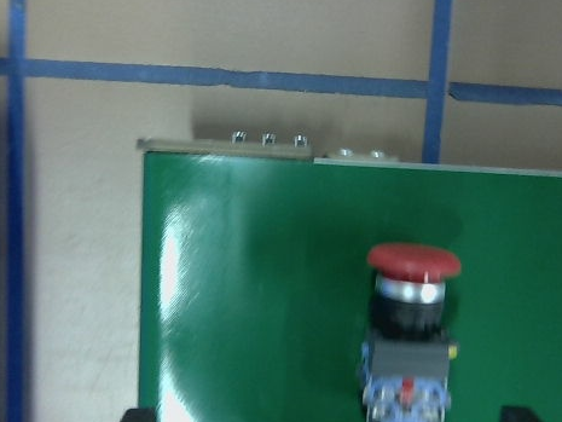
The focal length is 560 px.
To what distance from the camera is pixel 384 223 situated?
25.8 centimetres

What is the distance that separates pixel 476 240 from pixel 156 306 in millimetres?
152

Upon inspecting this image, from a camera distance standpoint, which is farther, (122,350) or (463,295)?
(122,350)

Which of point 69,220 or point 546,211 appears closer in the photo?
point 546,211

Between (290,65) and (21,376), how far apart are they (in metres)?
0.247

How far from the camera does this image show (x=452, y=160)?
0.324 meters

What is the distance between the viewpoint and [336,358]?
0.866ft

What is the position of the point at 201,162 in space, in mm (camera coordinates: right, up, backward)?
(-36, 22, -257)

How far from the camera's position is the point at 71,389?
1.120 feet

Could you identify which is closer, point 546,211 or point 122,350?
point 546,211

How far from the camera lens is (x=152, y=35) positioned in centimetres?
32.3

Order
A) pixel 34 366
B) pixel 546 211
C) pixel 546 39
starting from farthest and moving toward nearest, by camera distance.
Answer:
pixel 34 366
pixel 546 39
pixel 546 211

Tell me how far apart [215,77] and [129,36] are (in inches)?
2.13

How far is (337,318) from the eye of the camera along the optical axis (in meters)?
0.263

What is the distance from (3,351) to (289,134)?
0.216 m

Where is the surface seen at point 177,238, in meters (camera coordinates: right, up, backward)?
(-0.048, -0.013, -0.261)

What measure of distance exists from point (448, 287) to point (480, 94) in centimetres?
12.4

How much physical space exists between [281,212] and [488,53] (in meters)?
0.161

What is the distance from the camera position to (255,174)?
0.257m

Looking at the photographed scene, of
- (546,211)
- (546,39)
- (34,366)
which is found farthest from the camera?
(34,366)

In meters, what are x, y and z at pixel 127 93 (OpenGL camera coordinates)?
(-0.089, 0.068, -0.326)

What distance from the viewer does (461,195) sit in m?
0.255

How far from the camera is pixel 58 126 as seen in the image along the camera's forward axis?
1.078 feet
